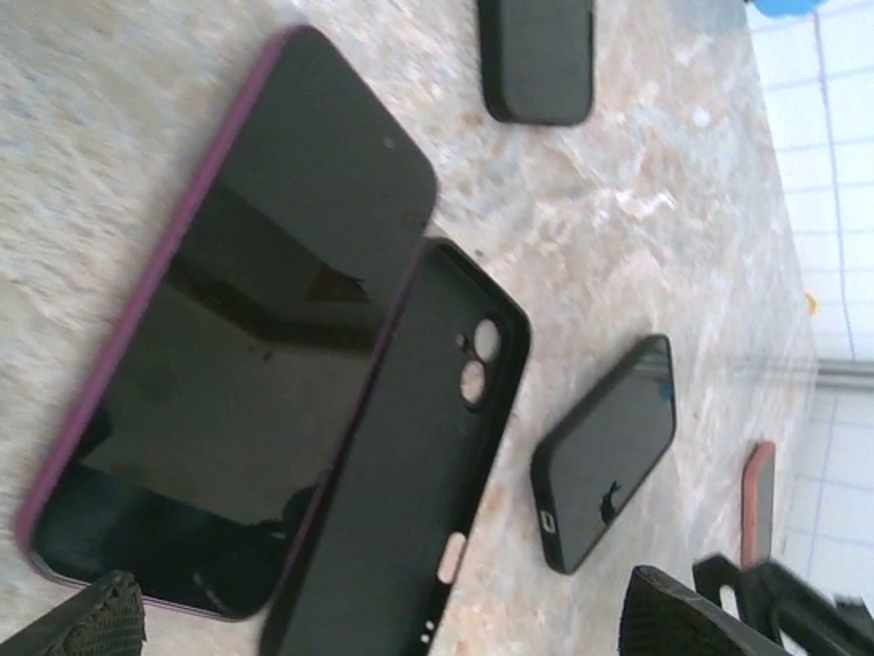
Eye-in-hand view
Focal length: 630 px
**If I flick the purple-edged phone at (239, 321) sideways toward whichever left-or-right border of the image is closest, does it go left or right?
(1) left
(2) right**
(1) left

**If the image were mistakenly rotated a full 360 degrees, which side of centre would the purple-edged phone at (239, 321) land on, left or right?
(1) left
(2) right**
(1) left

